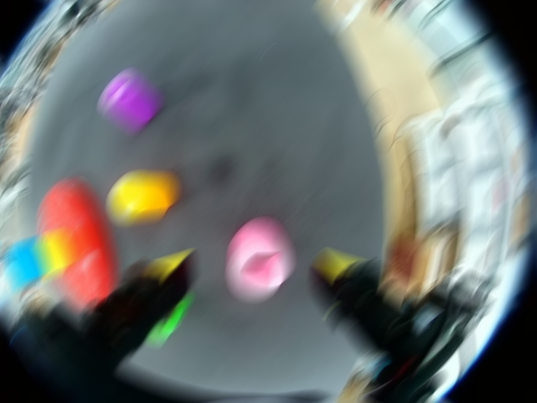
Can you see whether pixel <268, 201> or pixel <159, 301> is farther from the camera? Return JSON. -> {"result": "pixel <268, 201>"}
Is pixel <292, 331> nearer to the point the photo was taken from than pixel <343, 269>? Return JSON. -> {"result": false}
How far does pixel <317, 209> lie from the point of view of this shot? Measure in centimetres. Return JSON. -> {"result_cm": 15.4}
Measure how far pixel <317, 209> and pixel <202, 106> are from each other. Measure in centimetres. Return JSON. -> {"result_cm": 14.4}
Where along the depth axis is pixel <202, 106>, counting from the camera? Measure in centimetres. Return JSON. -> {"result_cm": 14.5}
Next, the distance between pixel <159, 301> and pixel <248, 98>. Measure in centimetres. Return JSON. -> {"result_cm": 16.8}
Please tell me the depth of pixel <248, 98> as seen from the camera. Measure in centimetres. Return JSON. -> {"result_cm": 14.8}
